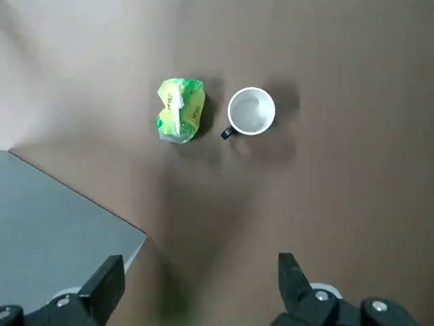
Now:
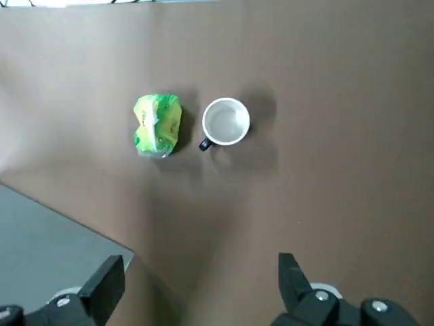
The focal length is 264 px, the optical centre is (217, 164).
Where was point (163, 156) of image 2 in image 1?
[184, 141]
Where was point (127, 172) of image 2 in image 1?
[146, 155]
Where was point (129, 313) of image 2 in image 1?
[137, 293]
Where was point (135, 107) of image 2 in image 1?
[160, 90]
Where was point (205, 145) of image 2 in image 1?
[227, 133]
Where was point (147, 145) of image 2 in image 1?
[169, 128]
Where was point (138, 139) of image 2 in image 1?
[161, 122]
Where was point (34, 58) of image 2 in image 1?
[59, 32]
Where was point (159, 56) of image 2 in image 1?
[186, 39]
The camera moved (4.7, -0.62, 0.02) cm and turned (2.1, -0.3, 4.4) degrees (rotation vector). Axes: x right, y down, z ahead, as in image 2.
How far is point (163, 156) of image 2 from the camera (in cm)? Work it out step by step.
Same point in image 1: (184, 141)
Lens distortion: small
With the camera's turn undone = (184, 141) rotated by (-2.1, 0.3, -4.4) degrees = (184, 153)
Disparity in x = 184 - 163 = 21 px
Pixels from centre = 184 - 217 = -33 px
Depth = (focal length · move right - pixels from centre · move ahead) / disparity = (264 · 4.7 - (-33) · 0.02) / 21 = (1240.8 - (-0.66)) / 21 = 1241.46 / 21 = 59.1 cm
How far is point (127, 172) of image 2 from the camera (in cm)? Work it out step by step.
Same point in image 1: (146, 155)
Lens distortion: small
With the camera's turn undone = (146, 155) rotated by (-2.1, 0.3, -4.4) degrees = (147, 170)
Disparity in x = 147 - 127 = 20 px
Pixels from centre = 147 - 217 = -70 px
Depth = (focal length · move right - pixels from centre · move ahead) / disparity = (264 · 4.7 - (-70) · 0.02) / 20 = (1240.8 - (-1.4)) / 20 = 1242.2 / 20 = 62.1 cm
